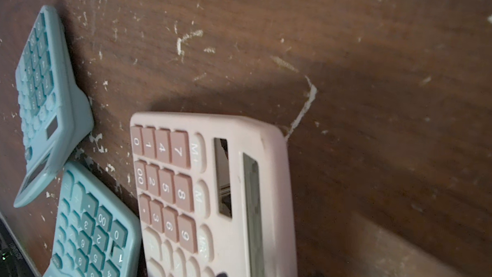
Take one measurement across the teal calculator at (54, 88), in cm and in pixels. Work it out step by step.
Physical size ~ 13.5 cm
Edge pixels: (53, 178), (55, 9)
Apparent size = sqrt((55 - 53)**2 + (178 - 9)**2) = 169 px
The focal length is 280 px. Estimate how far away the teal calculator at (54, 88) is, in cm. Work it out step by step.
Distance = focal length * physical size / apparent size = 280 * 13.5 / 169 = 22.4 cm
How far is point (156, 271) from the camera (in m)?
0.179
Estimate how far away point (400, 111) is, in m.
0.101
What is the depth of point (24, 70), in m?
0.270
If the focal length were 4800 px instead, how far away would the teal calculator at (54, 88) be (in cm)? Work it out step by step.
Distance = focal length * physical size / apparent size = 4800 * 13.5 / 169 = 383.4 cm
